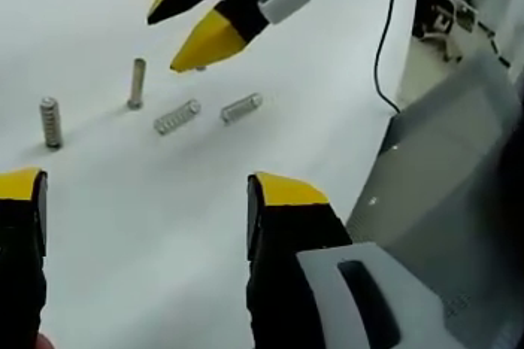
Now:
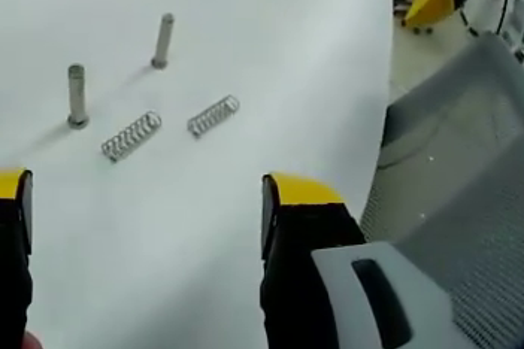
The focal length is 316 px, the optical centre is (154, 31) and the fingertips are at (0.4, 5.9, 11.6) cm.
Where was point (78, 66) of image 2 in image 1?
[141, 59]
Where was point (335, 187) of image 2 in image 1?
[321, 187]
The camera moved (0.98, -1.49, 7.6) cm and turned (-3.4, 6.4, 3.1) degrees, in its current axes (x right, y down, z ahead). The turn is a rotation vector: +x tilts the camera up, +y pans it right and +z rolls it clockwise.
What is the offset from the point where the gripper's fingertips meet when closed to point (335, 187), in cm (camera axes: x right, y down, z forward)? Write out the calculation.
In image 1: (321, 187)
Lens distortion: too large to triangulate
Depth ≈ 21.4 cm
Right of the camera ≈ 15.4 cm
Down from the camera ≈ 13.3 cm
Offset = (right, down, depth) − fingertips = (15.4, 13.3, 21.4) − (0.4, 5.9, 11.6) = (15.0, 7.4, 9.8) cm
If I closed now, would that point be between the fingertips? no
